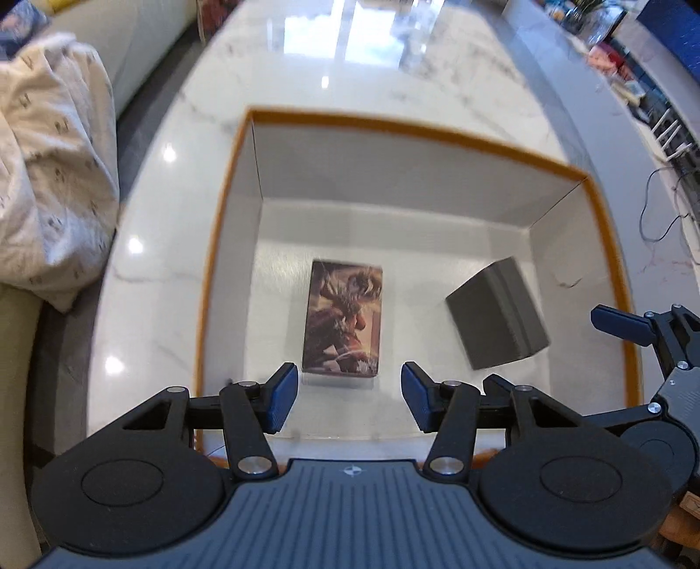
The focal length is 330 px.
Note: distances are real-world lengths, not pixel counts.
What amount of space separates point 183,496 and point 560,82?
1.985m

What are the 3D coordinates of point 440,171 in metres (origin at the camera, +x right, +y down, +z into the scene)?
(0.074, -0.100, 0.250)

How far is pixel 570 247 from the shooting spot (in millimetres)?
263

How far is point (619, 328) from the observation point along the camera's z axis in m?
0.169

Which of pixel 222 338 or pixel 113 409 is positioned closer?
pixel 222 338

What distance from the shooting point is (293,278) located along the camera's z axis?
0.271m

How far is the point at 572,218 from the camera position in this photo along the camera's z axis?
0.845ft

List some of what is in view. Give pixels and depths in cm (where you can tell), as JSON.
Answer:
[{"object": "white patterned blanket", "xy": [47, 174]}, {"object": "marble table", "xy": [372, 57], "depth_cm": 41.0}, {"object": "dark grey box", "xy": [499, 313], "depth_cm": 22.1}, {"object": "warrior", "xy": [344, 321], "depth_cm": 23.3}]

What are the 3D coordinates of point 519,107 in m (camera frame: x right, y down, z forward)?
(0.283, -0.311, 0.430)

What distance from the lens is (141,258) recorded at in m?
0.259

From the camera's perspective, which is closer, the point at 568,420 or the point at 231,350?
the point at 568,420

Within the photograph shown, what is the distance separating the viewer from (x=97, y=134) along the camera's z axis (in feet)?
1.700

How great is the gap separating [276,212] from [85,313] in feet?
2.074

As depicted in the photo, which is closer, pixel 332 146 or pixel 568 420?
pixel 568 420

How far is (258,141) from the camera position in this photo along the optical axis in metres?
0.216

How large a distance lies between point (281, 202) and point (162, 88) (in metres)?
1.015

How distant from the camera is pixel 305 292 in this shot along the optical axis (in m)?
0.270

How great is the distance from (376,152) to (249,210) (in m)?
0.105
